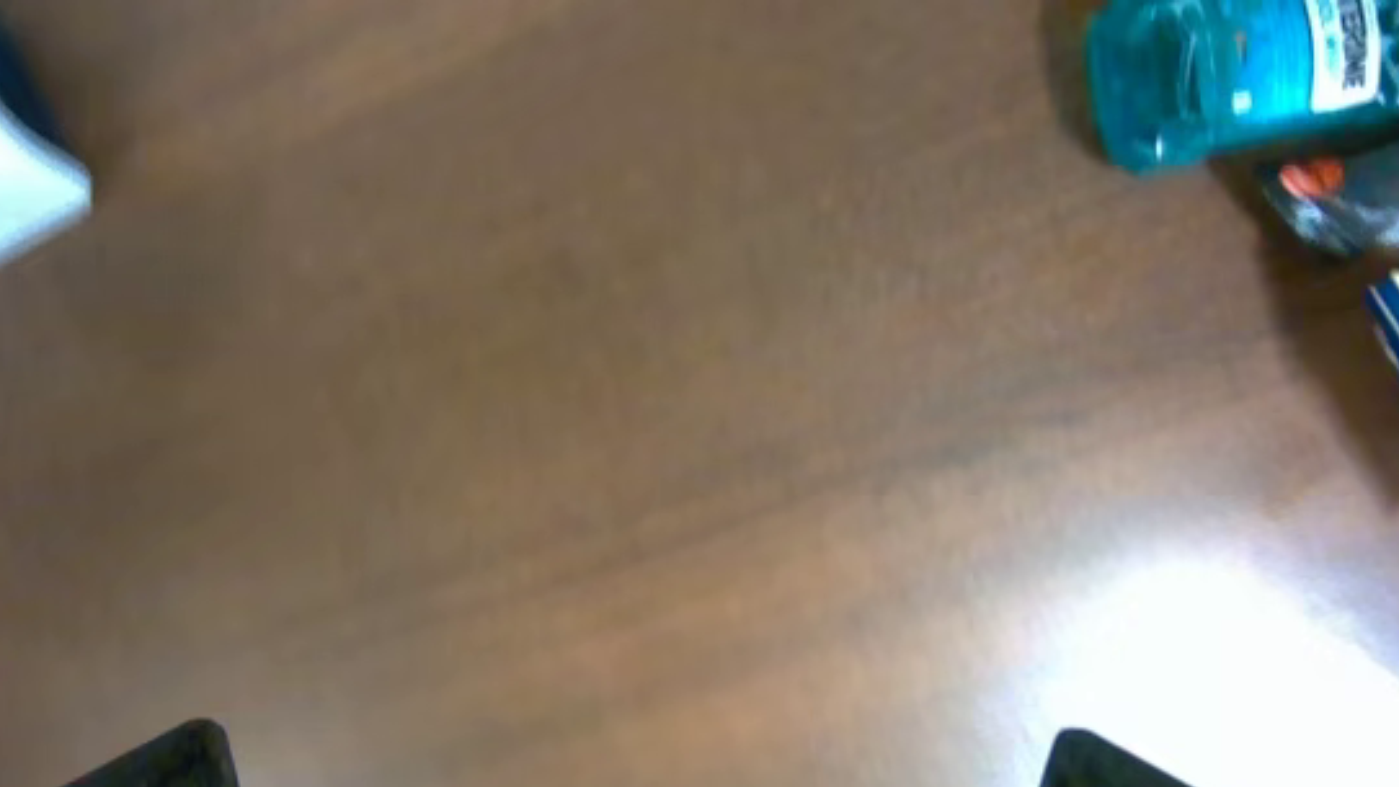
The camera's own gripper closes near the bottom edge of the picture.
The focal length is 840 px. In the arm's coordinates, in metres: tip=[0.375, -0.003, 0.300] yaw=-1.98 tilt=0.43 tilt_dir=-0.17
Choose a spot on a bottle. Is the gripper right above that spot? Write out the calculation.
Bottle: pixel (1224, 76)
Spot straight below the gripper: (707, 526)
Gap right in the picture: about 0.213 m
Gap up in the picture: about 0.194 m
Picture right, in the arm's axes = (cos(yaw), sin(yaw)) = (cos(-1.98), sin(-1.98)) = (-0.398, -0.917)
Picture up, in the arm's axes = (-sin(yaw), cos(yaw)) = (0.917, -0.398)
Move = gap right * picture right + gap up * picture up = 0.213 * (-0.398, -0.917) + 0.194 * (0.917, -0.398) = (0.093, -0.273) m
New position = tip + move = (0.375, -0.003) + (0.093, -0.273) = (0.468, -0.276) m
Distance to move = sqrt(0.093^2 + (-0.273)^2) = 0.288 m
Lined up (within 0.02 m)? 0.288 >= 0.02, so no
